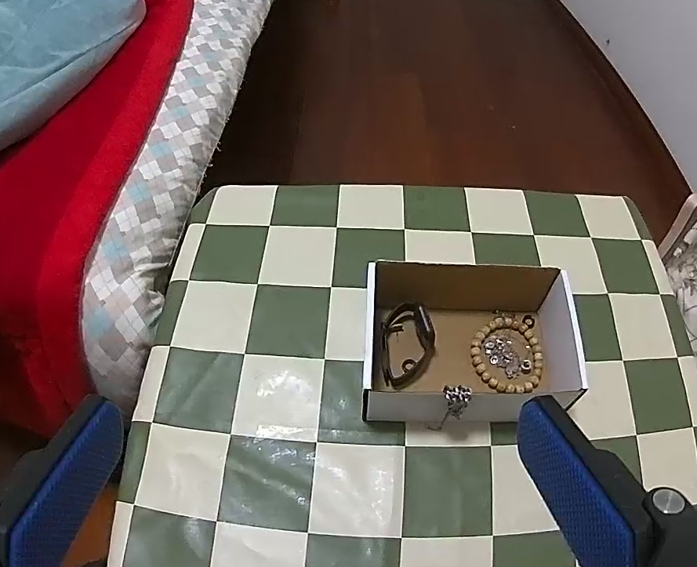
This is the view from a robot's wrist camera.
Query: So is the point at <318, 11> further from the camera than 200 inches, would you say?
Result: No
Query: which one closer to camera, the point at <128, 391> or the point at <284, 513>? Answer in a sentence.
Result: Comparing how far the point at <128, 391> and the point at <284, 513> are from the camera, the nearer is the point at <284, 513>.
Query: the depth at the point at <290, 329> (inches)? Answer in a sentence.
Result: From the viewpoint of this photo, the point at <290, 329> is 18.3 inches away.
